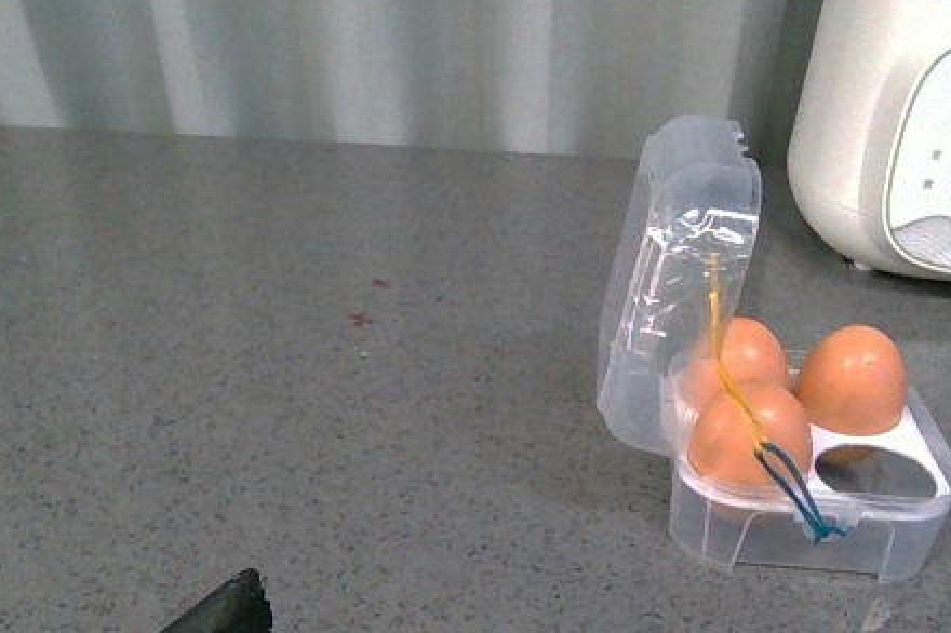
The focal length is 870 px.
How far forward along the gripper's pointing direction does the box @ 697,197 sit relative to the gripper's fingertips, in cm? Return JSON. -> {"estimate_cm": 17.5}
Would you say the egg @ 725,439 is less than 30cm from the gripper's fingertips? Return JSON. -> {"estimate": true}
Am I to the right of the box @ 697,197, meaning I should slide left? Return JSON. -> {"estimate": false}
